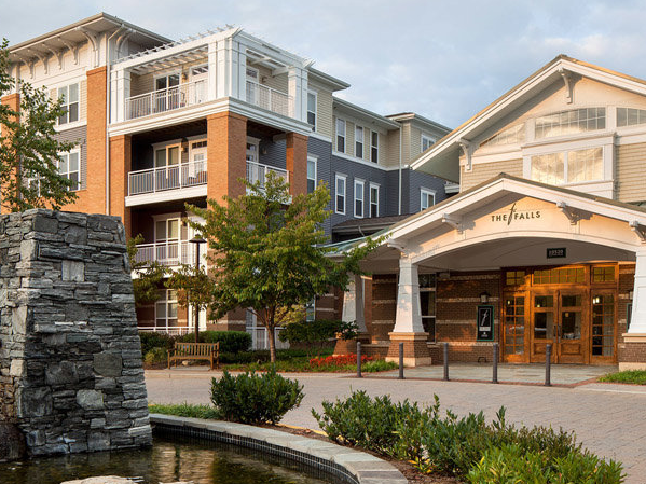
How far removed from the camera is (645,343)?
782 inches

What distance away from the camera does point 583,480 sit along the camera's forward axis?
192 inches

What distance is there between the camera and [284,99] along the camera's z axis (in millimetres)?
33738

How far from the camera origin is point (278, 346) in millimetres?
31702

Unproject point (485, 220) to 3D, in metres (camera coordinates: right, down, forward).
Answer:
(4.86, -0.64, 22.71)

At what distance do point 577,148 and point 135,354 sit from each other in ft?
60.6

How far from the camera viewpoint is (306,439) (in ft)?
29.3

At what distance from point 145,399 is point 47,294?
200 centimetres

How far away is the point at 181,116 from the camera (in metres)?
31.2

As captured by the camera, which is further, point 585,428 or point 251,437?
point 585,428

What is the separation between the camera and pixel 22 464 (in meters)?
8.60

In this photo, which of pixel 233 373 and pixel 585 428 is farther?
pixel 233 373

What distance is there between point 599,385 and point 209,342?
14.4 metres

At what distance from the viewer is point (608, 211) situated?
1995 centimetres

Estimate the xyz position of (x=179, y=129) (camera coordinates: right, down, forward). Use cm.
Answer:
(-637, -497, 3325)

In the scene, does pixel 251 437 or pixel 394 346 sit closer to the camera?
pixel 251 437

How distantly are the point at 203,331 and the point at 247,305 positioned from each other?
460cm

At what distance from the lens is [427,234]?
78.5 ft

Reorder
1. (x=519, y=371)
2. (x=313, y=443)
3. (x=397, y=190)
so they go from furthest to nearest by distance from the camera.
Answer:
(x=397, y=190) → (x=519, y=371) → (x=313, y=443)

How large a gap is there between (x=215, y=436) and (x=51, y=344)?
2.46 meters

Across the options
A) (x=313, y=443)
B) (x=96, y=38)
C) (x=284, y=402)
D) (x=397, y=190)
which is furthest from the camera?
(x=397, y=190)

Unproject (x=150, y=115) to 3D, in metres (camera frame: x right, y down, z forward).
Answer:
(-7.31, -5.35, 31.72)

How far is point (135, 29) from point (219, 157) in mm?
7820
